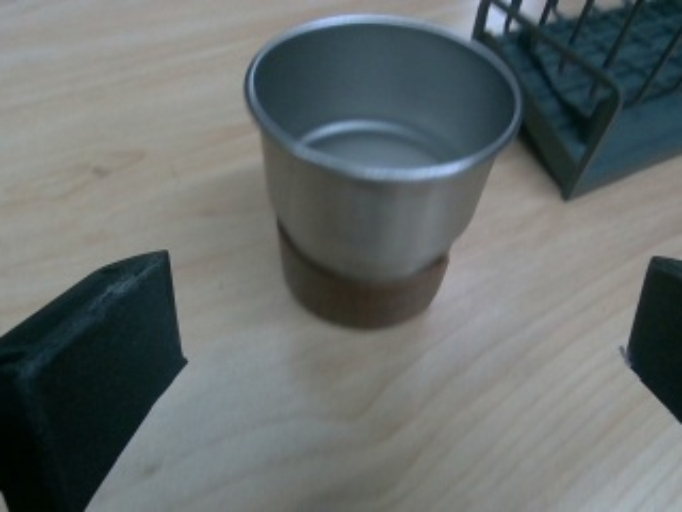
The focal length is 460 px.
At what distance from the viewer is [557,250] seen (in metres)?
0.205

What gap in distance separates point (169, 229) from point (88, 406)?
15.2cm

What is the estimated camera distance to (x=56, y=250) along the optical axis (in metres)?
0.198

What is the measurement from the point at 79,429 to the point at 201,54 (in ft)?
0.910

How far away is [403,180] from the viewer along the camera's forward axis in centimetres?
11.3

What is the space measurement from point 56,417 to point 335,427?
11.2 centimetres

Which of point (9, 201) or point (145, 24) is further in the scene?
point (145, 24)

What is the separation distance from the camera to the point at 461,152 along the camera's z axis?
0.169 m

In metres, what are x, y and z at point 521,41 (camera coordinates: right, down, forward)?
(0.094, -0.112, 0.236)

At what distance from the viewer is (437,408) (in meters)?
0.162

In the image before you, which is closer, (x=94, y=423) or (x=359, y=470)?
(x=94, y=423)

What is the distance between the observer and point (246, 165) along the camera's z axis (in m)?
0.232

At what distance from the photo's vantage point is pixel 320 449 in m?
0.153

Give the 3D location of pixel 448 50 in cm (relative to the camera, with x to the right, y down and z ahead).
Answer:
(3.7, -7.1, 15.7)

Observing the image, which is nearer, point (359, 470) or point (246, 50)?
point (359, 470)

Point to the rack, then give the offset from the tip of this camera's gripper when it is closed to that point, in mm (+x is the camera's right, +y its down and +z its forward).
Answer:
(644, 97), offset (145, -91, 121)

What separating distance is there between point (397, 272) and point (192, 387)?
0.083 metres

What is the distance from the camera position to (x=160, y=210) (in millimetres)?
213
